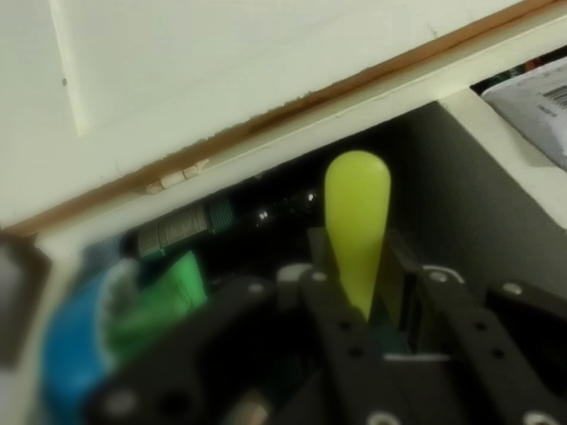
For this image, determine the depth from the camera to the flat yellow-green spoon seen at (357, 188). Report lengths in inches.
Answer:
6.1
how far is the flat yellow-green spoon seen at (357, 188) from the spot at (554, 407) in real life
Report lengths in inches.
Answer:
3.7
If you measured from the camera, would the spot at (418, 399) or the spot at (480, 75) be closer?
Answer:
spot at (418, 399)
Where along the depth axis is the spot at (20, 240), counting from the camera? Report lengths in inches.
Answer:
16.6
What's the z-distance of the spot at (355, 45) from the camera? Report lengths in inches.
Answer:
10.7
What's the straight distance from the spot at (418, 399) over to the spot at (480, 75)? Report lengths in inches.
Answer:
10.4
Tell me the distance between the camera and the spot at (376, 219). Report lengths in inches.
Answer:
6.3
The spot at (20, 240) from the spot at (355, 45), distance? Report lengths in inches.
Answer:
14.2
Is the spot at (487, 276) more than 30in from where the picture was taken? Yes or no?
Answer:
no
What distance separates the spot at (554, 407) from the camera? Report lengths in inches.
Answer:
2.9
